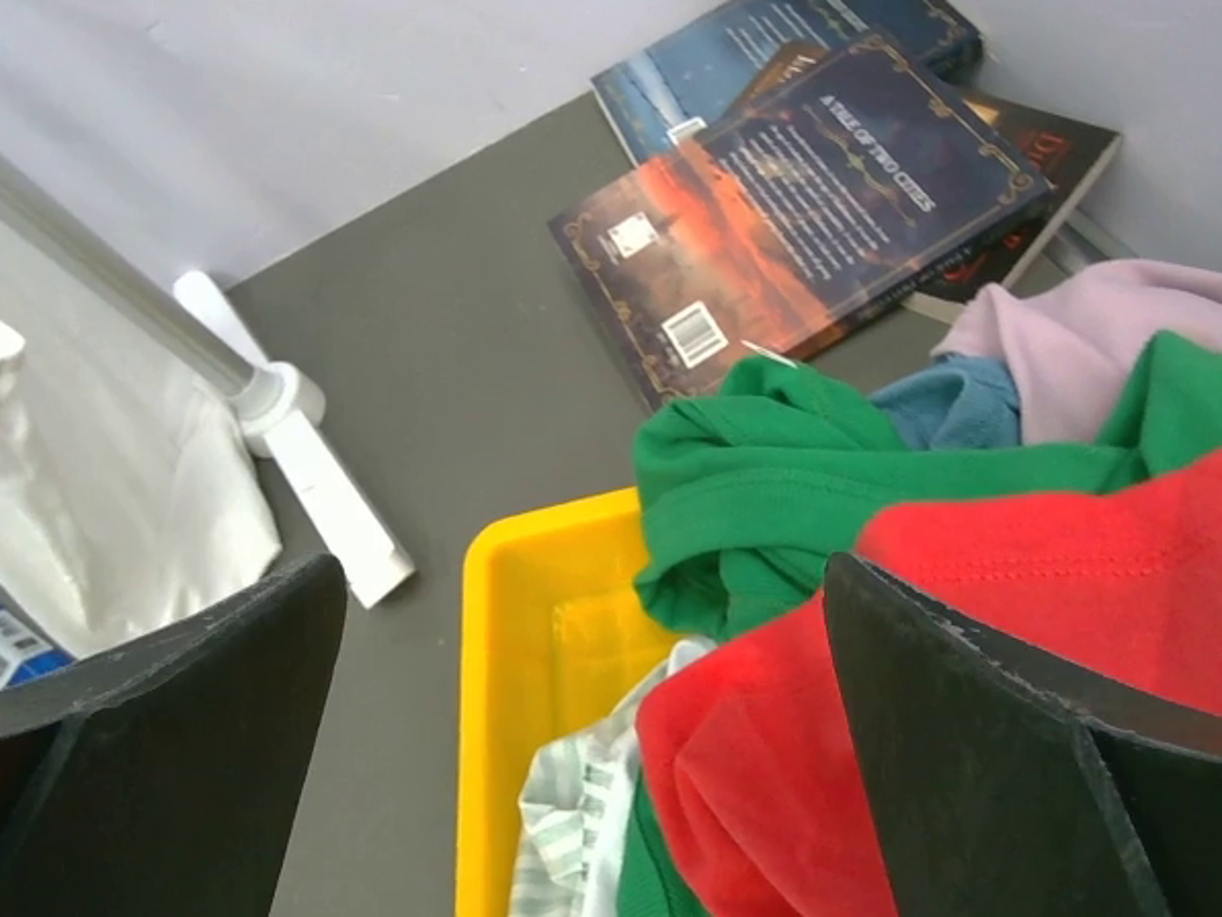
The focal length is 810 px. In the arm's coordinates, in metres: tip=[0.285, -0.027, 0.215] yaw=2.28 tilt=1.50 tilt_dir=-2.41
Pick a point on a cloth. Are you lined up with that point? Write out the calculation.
Cloth: pixel (960, 403)
Going straight down, the gripper lands at: (705, 714)
Gap right in the picture: about 0.087 m
Gap up in the picture: about 0.087 m
Picture right, in the arm's axes = (cos(yaw), sin(yaw)) = (cos(2.28), sin(2.28)) = (-0.651, 0.759)
Picture up, in the arm's axes = (-sin(yaw), cos(yaw)) = (-0.759, -0.651)
Move = gap right * picture right + gap up * picture up = 0.087 * (-0.651, 0.759) + 0.087 * (-0.759, -0.651) = (-0.123, 0.009) m
New position = tip + move = (0.285, -0.027) + (-0.123, 0.009) = (0.162, -0.018) m
Length of the move = sqrt((-0.123)^2 + 0.009^2) = 0.123 m
Lined up (within 0.02 m)? 0.123 >= 0.02, so no
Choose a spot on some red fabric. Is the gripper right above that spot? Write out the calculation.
Red fabric: pixel (1132, 581)
Going straight down, the gripper lands at: (705, 714)
Gap right in the picture: about 0.099 m
Gap up in the picture: about 0.003 m
Picture right, in the arm's axes = (cos(yaw), sin(yaw)) = (cos(2.28), sin(2.28)) = (-0.651, 0.759)
Picture up, in the arm's axes = (-sin(yaw), cos(yaw)) = (-0.759, -0.651)
Move = gap right * picture right + gap up * picture up = 0.099 * (-0.651, 0.759) + 0.003 * (-0.759, -0.651) = (-0.067, 0.073) m
New position = tip + move = (0.285, -0.027) + (-0.067, 0.073) = (0.218, 0.046) m
Length of the move = sqrt((-0.067)^2 + 0.073^2) = 0.099 m
Lined up (within 0.02 m)? 0.099 >= 0.02, so no
